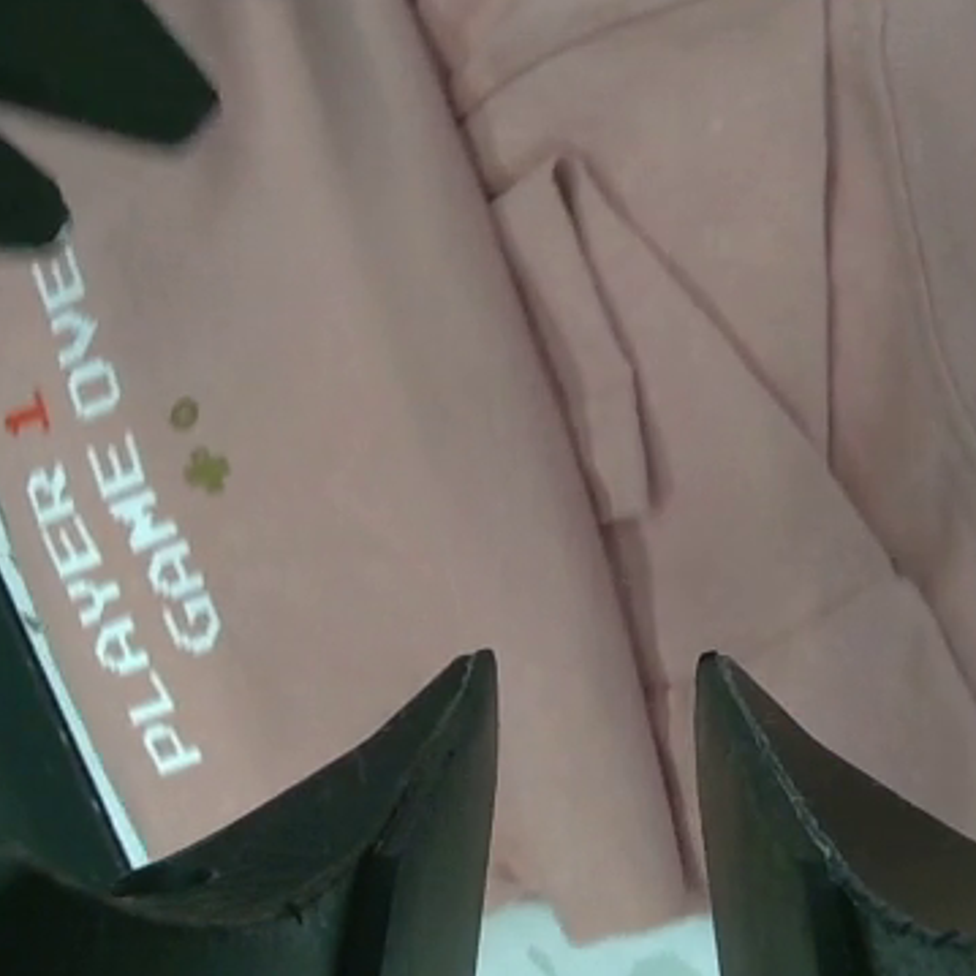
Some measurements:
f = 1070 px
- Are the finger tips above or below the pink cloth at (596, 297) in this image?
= below
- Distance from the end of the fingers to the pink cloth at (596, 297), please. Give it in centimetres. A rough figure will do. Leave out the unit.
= 10
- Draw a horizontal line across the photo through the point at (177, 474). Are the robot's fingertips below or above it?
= below
